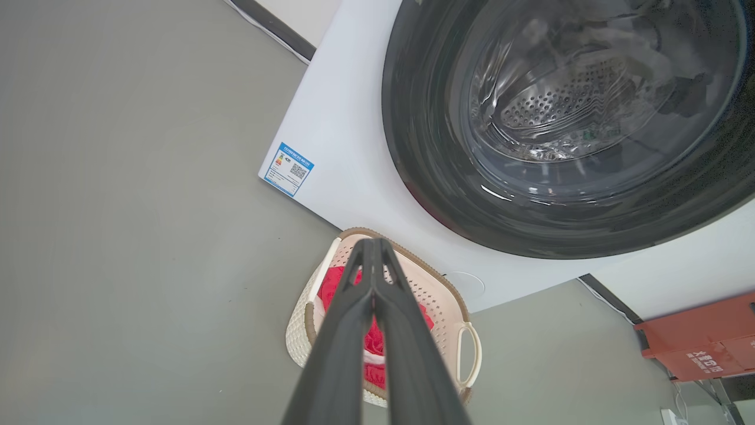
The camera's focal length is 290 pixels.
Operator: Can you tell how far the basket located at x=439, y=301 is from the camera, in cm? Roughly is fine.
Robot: 58 cm.
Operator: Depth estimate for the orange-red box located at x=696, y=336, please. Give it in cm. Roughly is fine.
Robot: 137 cm.
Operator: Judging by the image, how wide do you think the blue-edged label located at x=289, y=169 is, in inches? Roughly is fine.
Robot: 3 in.
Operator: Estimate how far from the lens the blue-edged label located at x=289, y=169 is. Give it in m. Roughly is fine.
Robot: 0.59 m.
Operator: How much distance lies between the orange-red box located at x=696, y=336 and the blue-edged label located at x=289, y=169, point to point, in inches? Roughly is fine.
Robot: 81 in.
